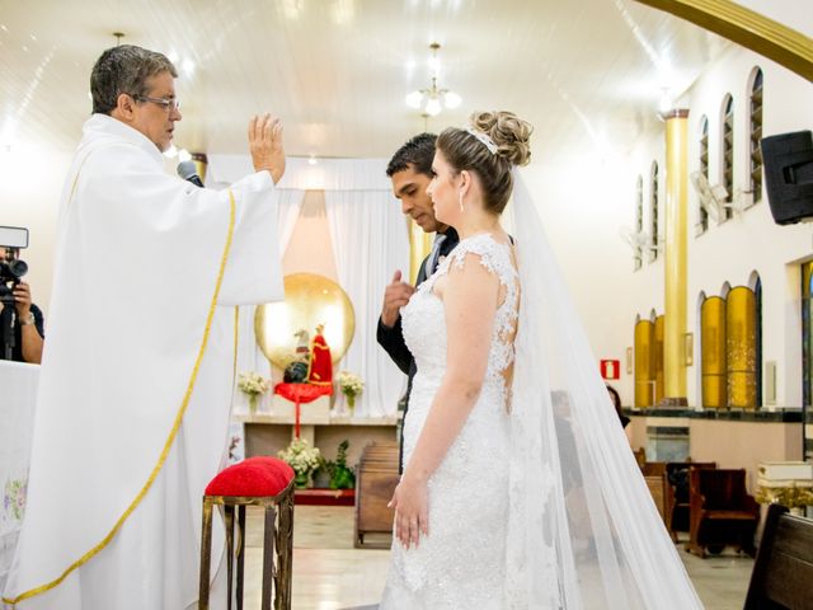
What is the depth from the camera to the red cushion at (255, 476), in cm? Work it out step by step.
Edge pixels: (212, 479), (294, 478)
Physical span across the line of sight: about 25.9 cm
Span in the image = sqrt((294 - 212)^2 + (479 - 478)^2) = 82 px
Focal length: about 1020 px
Distance from the camera = focal length * physical span / span in the image = 1020 * 25.9 / 82 = 322.2 cm
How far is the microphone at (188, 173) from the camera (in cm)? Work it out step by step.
Edge pixels: (190, 159), (199, 187)
Physical span across the line of sight: about 10.2 cm
Span in the image = sqrt((199 - 190)^2 + (187 - 159)^2) = 29 px
Distance from the camera = focal length * physical span / span in the image = 1020 * 10.2 / 29 = 358.8 cm
